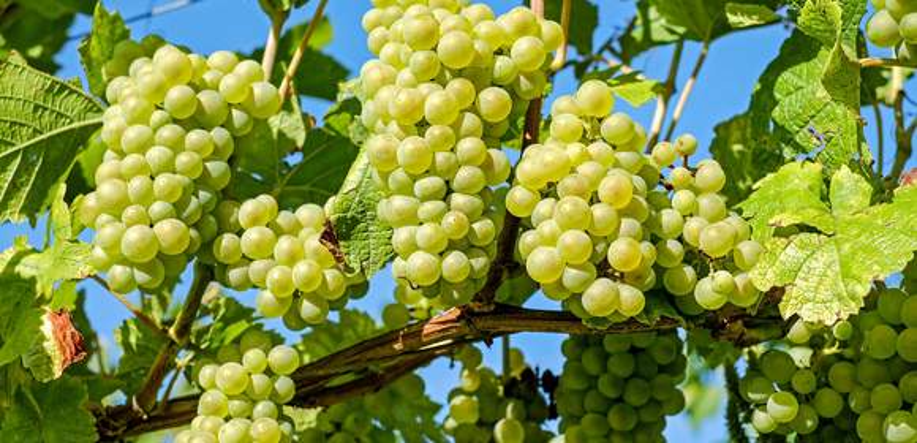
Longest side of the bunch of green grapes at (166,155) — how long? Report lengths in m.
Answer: 0.115 meters
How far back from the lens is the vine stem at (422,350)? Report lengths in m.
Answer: 0.977 meters
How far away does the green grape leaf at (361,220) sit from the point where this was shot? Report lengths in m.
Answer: 0.933 meters
